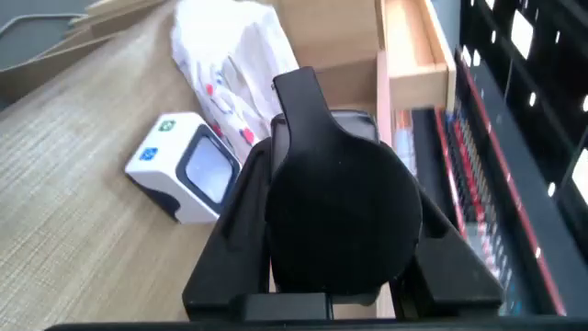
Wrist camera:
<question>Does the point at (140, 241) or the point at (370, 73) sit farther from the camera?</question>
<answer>point at (370, 73)</answer>
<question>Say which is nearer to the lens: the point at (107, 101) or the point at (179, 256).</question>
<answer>point at (107, 101)</answer>
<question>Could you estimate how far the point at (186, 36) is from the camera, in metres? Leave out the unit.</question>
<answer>0.391</answer>
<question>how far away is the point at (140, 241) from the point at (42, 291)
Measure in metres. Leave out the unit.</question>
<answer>0.097</answer>
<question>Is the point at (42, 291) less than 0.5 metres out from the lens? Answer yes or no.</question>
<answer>yes</answer>
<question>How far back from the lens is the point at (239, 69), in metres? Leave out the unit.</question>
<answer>0.538</answer>
